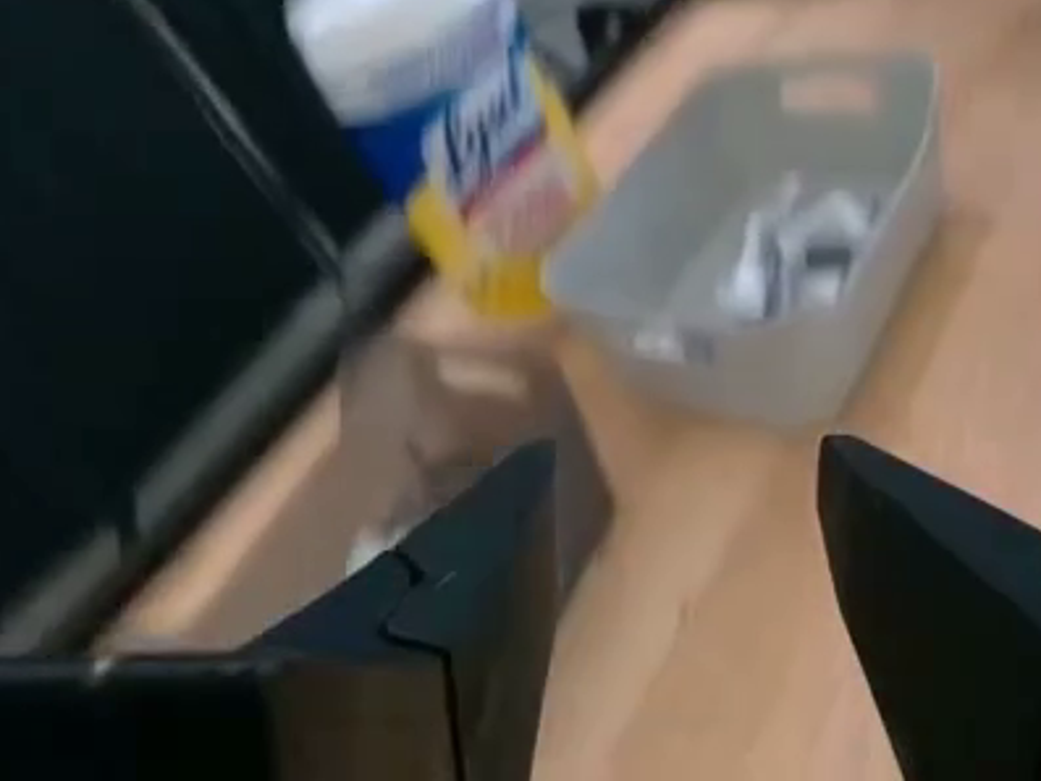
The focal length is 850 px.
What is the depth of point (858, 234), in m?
0.429
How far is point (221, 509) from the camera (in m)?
0.511
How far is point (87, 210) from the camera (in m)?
2.007
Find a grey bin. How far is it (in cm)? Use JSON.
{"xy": [827, 121], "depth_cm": 47.1}
